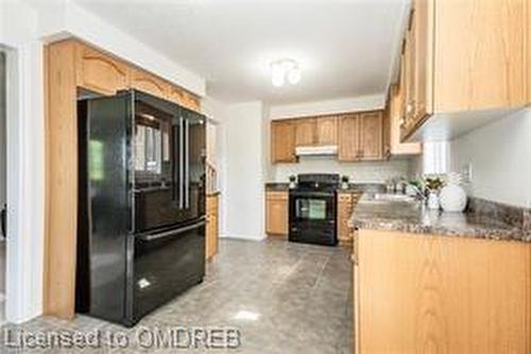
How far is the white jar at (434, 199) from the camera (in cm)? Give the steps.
Edge pixels: (433, 190), (433, 209)
Physical span ~ 12.8 cm
Span in the image = 209 - 190 = 19 px
Focal length ~ 320 px
Depth = focal length * physical span / span in the image = 320 * 12.8 / 19 = 215.6 cm
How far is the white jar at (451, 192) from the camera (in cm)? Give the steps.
Edge pixels: (453, 172), (453, 212)
Physical span ~ 24.7 cm
Span in the image = 212 - 172 = 40 px
Depth = focal length * physical span / span in the image = 320 * 24.7 / 40 = 197.6 cm
